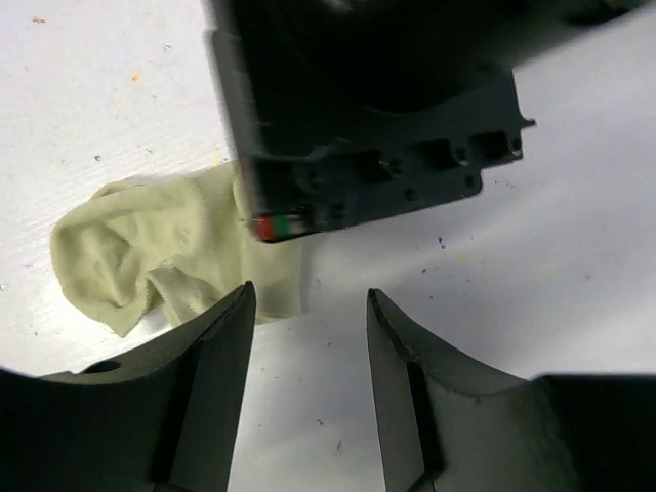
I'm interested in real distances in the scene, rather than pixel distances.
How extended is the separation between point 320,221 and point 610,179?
18.4 cm

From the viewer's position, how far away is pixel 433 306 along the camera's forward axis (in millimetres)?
192

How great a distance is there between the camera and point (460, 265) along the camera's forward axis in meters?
0.19

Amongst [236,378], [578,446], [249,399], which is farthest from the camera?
[249,399]

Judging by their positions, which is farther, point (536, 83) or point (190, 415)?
point (536, 83)

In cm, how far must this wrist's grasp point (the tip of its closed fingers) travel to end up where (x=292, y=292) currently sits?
4.0

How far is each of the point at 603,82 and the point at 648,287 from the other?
105 millimetres

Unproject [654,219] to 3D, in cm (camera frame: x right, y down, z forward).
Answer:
(16.3, -1.4, 19.8)

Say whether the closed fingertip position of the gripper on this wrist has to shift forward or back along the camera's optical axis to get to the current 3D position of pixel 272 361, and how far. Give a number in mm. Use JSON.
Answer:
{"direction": "forward", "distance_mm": 39}

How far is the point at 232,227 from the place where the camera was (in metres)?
0.18

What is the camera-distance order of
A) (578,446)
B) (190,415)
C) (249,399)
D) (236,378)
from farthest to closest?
1. (249,399)
2. (236,378)
3. (190,415)
4. (578,446)

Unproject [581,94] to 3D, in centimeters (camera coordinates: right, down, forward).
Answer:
(12.9, -7.8, 20.1)

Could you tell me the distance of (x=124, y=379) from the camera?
0.06 meters

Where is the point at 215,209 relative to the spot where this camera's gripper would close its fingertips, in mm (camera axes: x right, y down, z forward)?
(-43, -35, 28)

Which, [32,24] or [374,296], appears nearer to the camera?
[374,296]

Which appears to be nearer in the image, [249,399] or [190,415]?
[190,415]

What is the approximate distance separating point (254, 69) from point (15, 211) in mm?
180

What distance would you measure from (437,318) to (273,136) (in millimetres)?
144

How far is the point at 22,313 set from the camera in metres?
0.19

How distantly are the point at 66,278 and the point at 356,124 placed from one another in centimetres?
14.8

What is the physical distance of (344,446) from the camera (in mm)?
187

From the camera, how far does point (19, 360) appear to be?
186mm

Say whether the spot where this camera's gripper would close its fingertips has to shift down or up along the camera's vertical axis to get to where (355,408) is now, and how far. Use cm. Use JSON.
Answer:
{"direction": "down", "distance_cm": 5.8}

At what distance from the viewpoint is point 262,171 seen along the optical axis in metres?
0.08

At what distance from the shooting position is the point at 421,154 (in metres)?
0.10

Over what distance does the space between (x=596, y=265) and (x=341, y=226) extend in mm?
169

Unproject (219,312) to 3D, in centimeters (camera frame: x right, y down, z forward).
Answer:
(-3.0, 1.8, 11.3)
